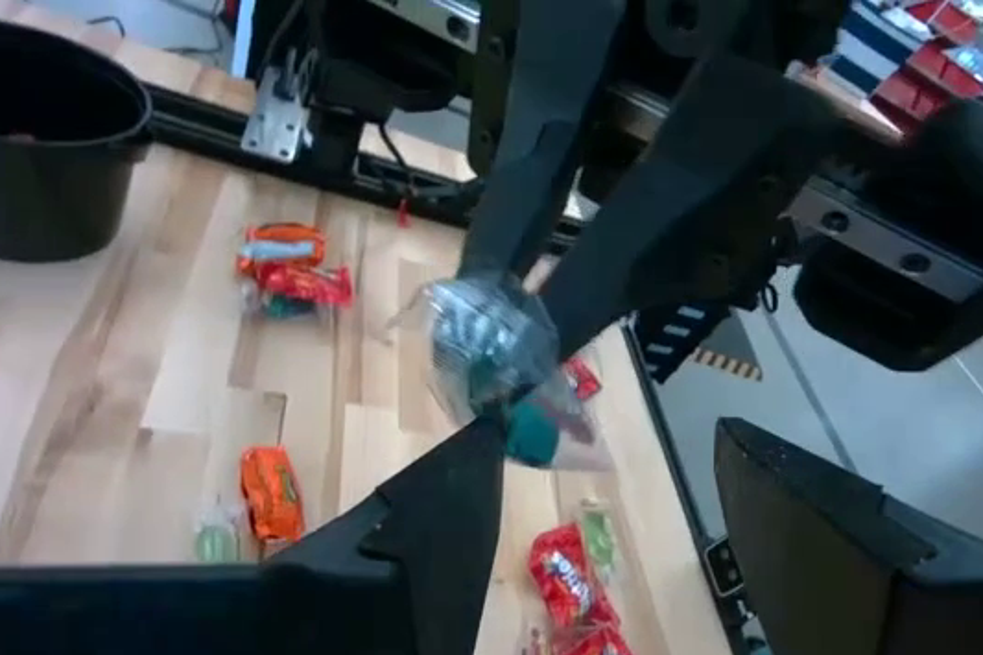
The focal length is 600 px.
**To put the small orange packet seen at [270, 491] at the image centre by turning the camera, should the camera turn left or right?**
left

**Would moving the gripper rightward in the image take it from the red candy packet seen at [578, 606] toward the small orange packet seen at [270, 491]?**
no

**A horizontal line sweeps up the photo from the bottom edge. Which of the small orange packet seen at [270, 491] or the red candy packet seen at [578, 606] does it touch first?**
the red candy packet

